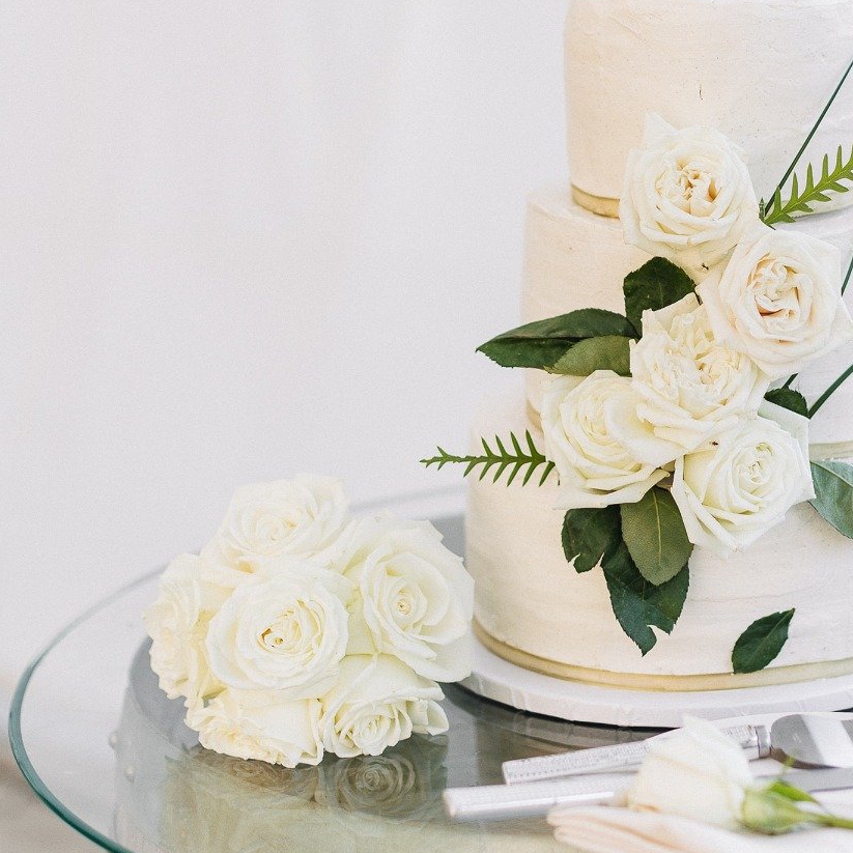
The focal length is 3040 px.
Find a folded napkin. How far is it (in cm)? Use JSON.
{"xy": [792, 849], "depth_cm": 138.3}
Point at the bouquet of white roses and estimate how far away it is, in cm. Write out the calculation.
Location: (312, 629)
Endpoints: (152, 636), (468, 618)
Size in the image = √((468 − 152)² + (636 − 618)²) = 317 px
True size ≈ 16.4 cm
Distance from the camera = focal length × true size / size in the image = 3040 × 16.4 / 317 = 157.3 cm
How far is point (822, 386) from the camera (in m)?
1.615
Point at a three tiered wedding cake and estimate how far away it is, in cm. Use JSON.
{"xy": [715, 349], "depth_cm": 153.4}
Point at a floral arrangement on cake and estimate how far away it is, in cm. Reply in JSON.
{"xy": [699, 380], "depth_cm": 152.8}
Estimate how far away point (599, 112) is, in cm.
164.2
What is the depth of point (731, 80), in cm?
159.8
